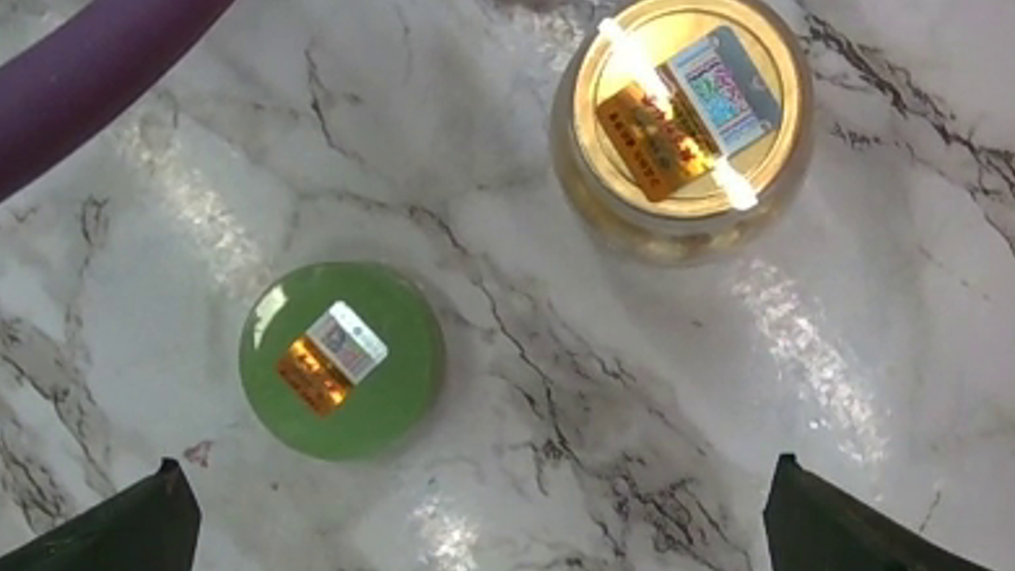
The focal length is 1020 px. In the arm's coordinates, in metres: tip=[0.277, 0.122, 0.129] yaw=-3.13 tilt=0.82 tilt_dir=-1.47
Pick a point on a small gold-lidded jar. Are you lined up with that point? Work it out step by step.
Small gold-lidded jar: pixel (681, 110)
Where the gripper would land if lowered straight down: (539, 413)
Error right in the picture ≈ 0.031 m
Error up in the picture ≈ 0.059 m
Picture right, in the arm's axes = (cos(yaw), sin(yaw)) = (cos(-3.13), sin(-3.13)) = (-1.000, -0.012)
Picture up, in the arm's axes = (-sin(yaw), cos(yaw)) = (0.012, -1.000)
Move = error right × picture right + error up × picture up = 0.031 × (-1.000, -0.012) + 0.059 × (0.012, -1.000) = (-0.030, -0.059) m
Goal = tip + move = (0.277, 0.122) + (-0.030, -0.059) = (0.247, 0.063) m
Length of the move = √((-0.030)² + (-0.059)²) = 0.066 m
Lined up (within 0.02 m)? 0.066 ≥ 0.02, so no
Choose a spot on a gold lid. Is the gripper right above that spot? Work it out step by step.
Gold lid: pixel (681, 14)
Where the gripper would land if lowered straight down: (539, 413)
Error right in the picture ≈ 0.031 m
Error up in the picture ≈ 0.075 m
Picture right, in the arm's axes = (cos(yaw), sin(yaw)) = (cos(-3.13), sin(-3.13)) = (-1.000, -0.012)
Picture up, in the arm's axes = (-sin(yaw), cos(yaw)) = (0.012, -1.000)
Move = error right × picture right + error up × picture up = 0.031 × (-1.000, -0.012) + 0.075 × (0.012, -1.000) = (-0.030, -0.075) m
Goal = tip + move = (0.277, 0.122) + (-0.030, -0.075) = (0.247, 0.047) m
Length of the move = √((-0.030)² + (-0.075)²) = 0.081 m
Lined up (within 0.02 m)? 0.081 ≥ 0.02, so no
